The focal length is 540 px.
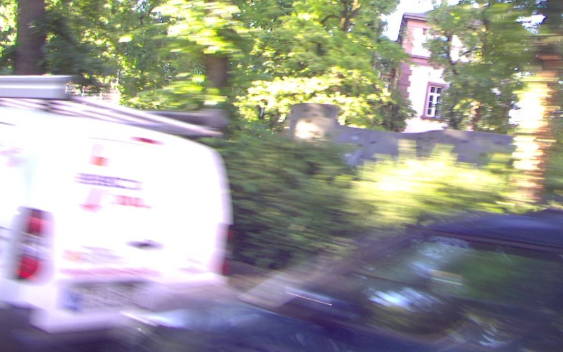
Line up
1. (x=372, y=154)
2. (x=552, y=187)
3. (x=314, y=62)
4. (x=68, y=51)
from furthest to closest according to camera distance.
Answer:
1. (x=314, y=62)
2. (x=372, y=154)
3. (x=68, y=51)
4. (x=552, y=187)

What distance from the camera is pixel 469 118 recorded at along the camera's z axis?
2488 centimetres

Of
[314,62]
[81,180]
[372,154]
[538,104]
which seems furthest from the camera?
[314,62]

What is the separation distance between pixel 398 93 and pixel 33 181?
31.2m

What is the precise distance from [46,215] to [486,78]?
6364mm

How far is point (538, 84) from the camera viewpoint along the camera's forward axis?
6.28 m

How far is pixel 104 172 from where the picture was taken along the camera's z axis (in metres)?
3.73

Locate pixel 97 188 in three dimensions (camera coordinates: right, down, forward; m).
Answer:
(-1.16, 0.08, 3.67)

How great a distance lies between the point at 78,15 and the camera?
523 inches

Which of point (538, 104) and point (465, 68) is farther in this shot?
point (465, 68)

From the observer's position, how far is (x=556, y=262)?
1.76m

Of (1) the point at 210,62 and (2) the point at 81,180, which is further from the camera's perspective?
(1) the point at 210,62

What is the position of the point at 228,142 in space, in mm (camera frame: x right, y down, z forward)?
(-700, -438, 7581)

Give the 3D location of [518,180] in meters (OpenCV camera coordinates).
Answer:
(3.05, 0.05, 6.61)

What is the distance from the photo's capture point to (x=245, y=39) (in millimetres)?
8469

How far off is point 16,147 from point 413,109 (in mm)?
36599

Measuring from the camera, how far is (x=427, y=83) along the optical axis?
3807 cm

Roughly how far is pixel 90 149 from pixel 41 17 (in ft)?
32.1

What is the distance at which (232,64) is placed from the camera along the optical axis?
336 inches

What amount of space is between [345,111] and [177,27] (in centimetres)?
1781

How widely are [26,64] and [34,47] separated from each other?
38 centimetres

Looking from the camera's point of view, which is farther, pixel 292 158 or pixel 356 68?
pixel 356 68

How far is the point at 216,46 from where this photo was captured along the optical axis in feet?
27.4
